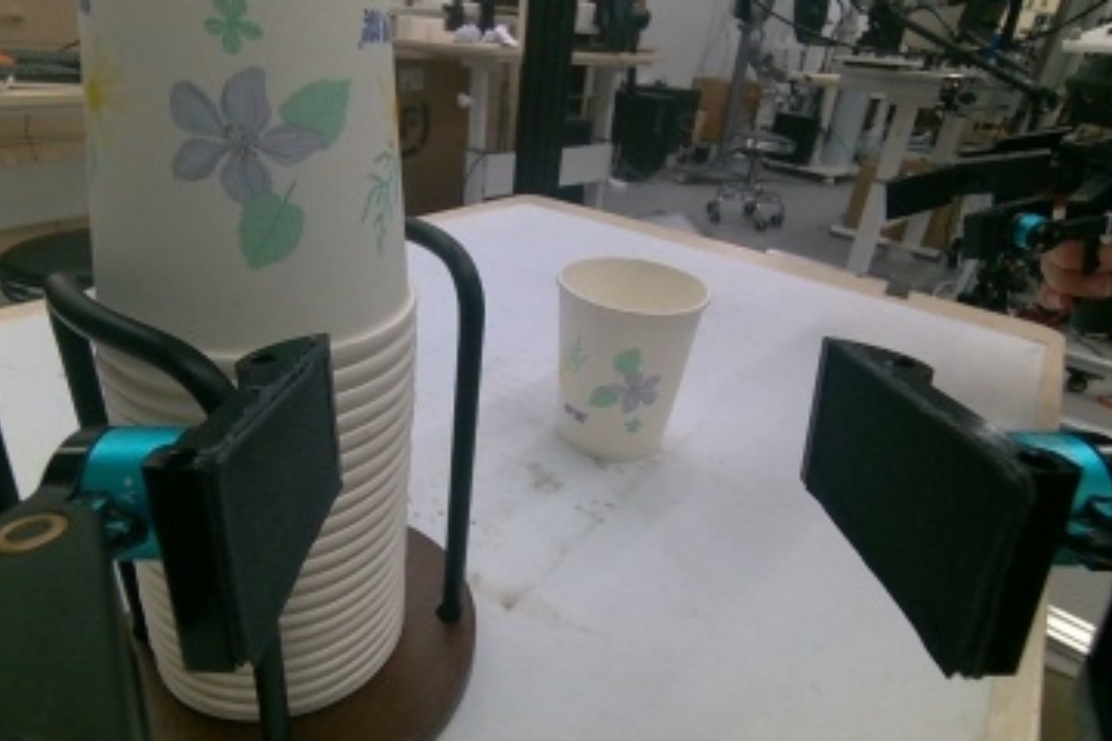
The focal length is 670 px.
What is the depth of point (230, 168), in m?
0.12
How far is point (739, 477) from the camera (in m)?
0.32
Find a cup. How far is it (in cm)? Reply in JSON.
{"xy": [610, 402], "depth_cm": 30.2}
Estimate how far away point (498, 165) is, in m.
2.35
